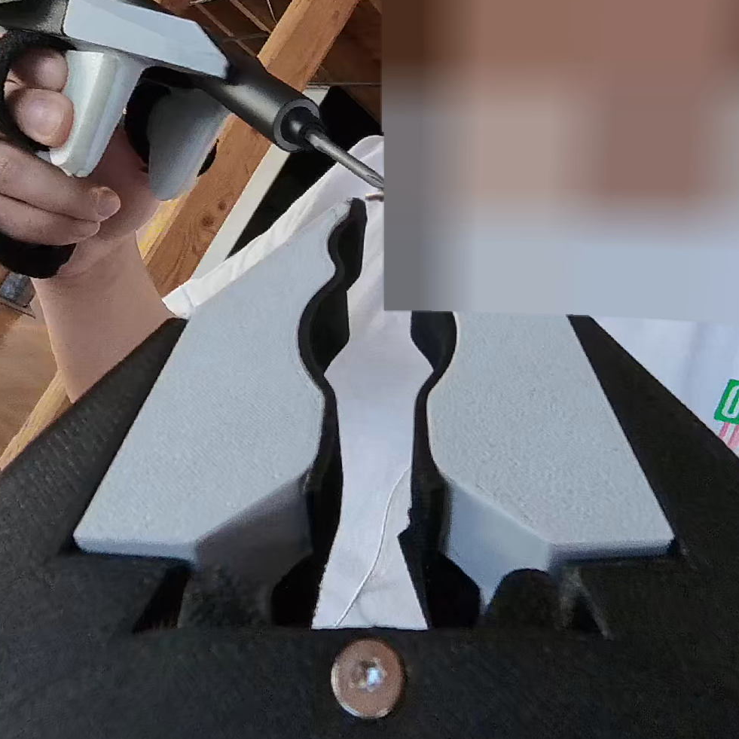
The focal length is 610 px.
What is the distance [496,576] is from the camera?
2.94 inches

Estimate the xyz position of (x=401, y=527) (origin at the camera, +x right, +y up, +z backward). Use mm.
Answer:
(15, -68, -299)

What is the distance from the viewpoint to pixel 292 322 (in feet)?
0.313

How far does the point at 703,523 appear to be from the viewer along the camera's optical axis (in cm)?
6.9

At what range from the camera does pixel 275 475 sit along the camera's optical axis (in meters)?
0.075

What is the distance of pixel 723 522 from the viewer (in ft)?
0.226

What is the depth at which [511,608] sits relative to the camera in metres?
0.063

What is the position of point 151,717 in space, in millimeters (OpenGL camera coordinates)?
(-17, -26, -55)

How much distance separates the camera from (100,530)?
7.1 centimetres

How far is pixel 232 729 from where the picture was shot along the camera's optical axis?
5.4 cm

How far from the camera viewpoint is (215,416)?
3.22 inches

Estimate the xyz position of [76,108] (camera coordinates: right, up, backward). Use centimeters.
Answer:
(-9.9, 8.9, -19.5)
